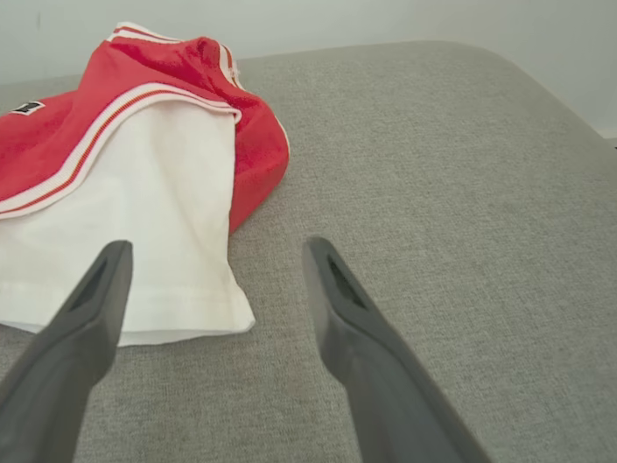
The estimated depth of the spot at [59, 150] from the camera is 0.202 m.
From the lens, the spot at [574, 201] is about 0.293 m away.
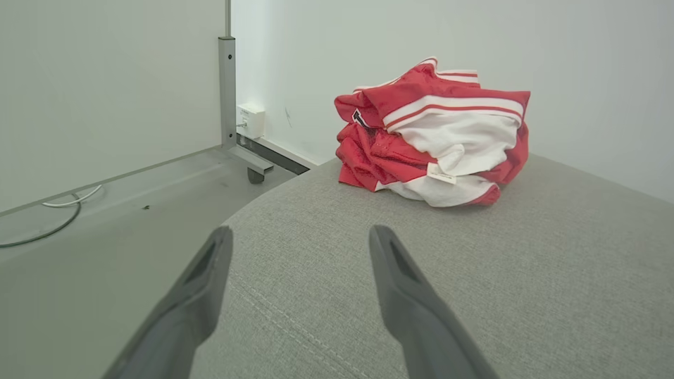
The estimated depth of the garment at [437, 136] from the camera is 0.324 m.
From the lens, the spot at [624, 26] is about 0.588 m away.
